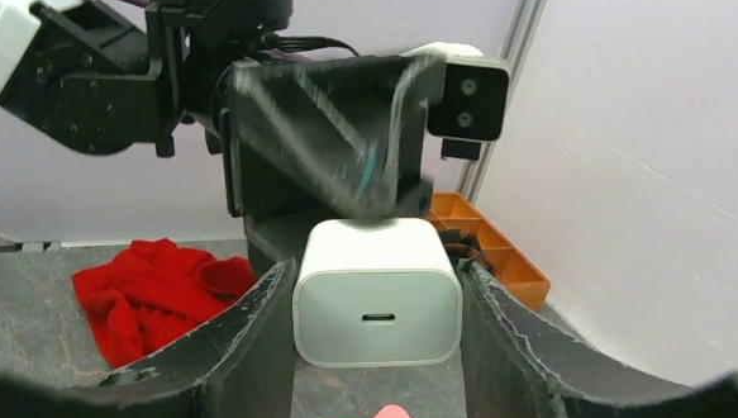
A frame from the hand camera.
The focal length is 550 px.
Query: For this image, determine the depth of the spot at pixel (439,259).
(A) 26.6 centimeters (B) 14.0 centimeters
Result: (B) 14.0 centimeters
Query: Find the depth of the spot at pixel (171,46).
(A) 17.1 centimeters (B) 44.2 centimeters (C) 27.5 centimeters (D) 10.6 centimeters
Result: (C) 27.5 centimeters
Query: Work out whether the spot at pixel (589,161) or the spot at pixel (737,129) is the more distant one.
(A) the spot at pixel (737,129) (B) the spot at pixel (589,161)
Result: (B) the spot at pixel (589,161)
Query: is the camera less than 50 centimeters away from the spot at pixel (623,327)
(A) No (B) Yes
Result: (A) No
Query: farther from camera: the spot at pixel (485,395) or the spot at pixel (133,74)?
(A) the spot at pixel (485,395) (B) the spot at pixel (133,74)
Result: (B) the spot at pixel (133,74)
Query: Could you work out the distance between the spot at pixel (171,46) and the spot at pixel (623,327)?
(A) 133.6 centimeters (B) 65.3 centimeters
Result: (B) 65.3 centimeters
